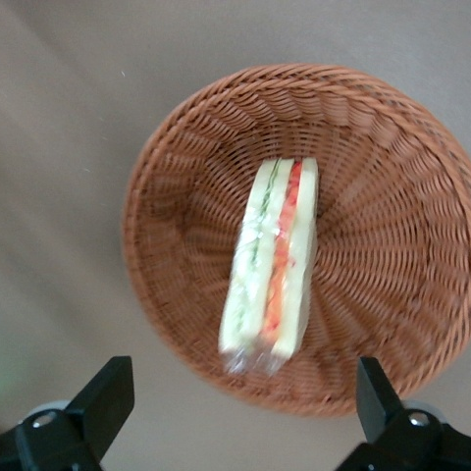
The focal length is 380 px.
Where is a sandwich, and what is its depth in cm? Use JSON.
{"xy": [271, 263], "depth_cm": 25.4}
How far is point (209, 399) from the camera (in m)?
0.432
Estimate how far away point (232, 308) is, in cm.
24.9
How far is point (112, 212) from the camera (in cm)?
38.0
